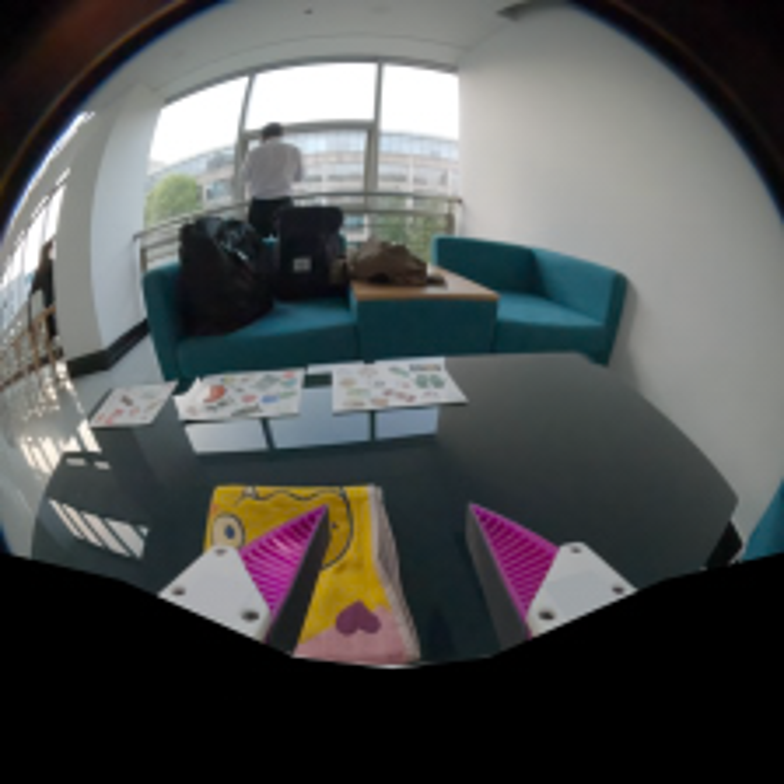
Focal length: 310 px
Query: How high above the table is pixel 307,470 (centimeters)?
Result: Roughly 0.0 centimetres.
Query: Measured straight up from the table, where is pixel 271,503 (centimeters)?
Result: Roughly 3.1 centimetres.
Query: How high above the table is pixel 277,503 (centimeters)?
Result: Roughly 3.0 centimetres.
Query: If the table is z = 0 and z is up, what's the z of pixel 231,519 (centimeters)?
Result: Roughly 2.6 centimetres.
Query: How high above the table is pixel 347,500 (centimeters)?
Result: Roughly 3.0 centimetres.
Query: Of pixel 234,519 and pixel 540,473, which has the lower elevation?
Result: Pixel 540,473.
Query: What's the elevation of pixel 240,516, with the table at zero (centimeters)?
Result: Roughly 2.7 centimetres.
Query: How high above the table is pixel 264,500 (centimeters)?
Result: Roughly 3.1 centimetres.
